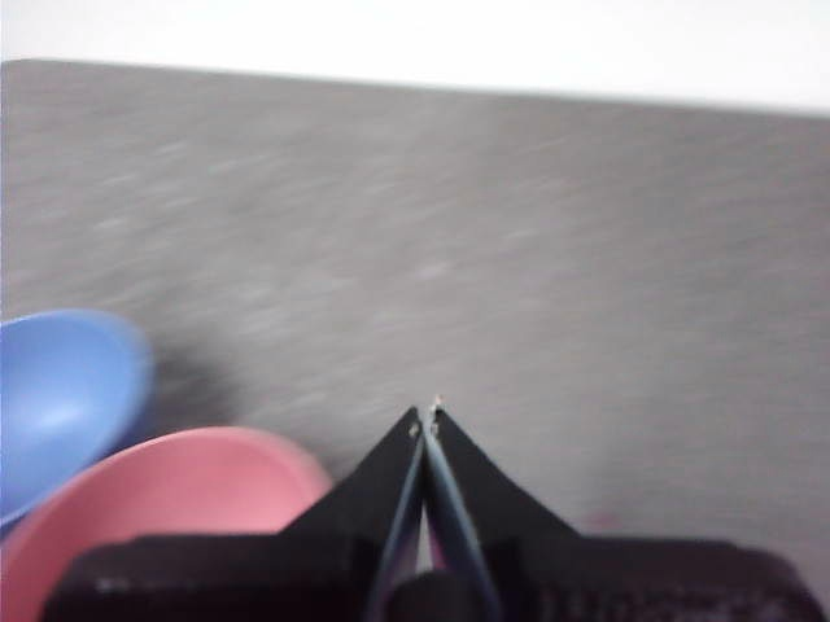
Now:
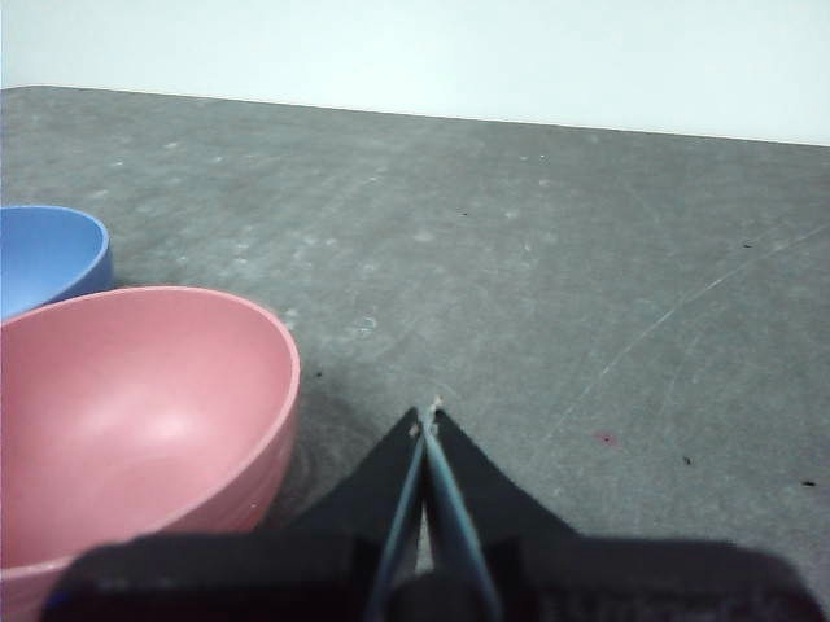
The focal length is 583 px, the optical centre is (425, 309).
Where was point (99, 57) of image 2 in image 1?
[84, 30]
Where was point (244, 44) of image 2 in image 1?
[235, 14]
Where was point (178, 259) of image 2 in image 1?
[195, 312]
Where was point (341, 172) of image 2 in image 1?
[349, 179]
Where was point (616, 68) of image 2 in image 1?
[638, 36]
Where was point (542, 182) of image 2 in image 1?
[559, 184]
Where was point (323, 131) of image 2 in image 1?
[327, 117]
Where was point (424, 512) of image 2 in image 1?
on the gripper
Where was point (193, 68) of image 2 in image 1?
[184, 39]
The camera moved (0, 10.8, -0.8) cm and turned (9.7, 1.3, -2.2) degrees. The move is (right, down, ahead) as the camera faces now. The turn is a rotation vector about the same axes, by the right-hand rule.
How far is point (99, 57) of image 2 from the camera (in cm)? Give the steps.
Match in image 1: (84, 30)
Lens distortion: small
Without the rotation = (84, 30) rotated by (-9.7, -1.3, 2.2) degrees = (97, 128)
Shift in y = 128 − 57 = 71 px
Pixels from centre = 128 − 309 = -181 px
Depth = (focal length × move down − pixels from centre × move ahead) ÷ shift = (583 × 10.8 − (-181) × (-0.8)) ÷ 71 = (6296.4 − 144.8) ÷ 71 = 6151.6 ÷ 71 = 86.6 cm
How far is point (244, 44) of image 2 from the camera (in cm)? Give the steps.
Match in image 1: (235, 14)
Lens distortion: small
Without the rotation = (235, 14) rotated by (-9.7, -1.3, 2.2) degrees = (243, 121)
Shift in y = 121 − 44 = 77 px
Pixels from centre = 121 − 309 = -188 px
Depth = (focal length × move down − pixels from centre × move ahead) ÷ shift = (583 × 10.8 − (-188) × (-0.8)) ÷ 77 = (6296.4 − 150.4) ÷ 77 = 6146 ÷ 77 = 79.8 cm
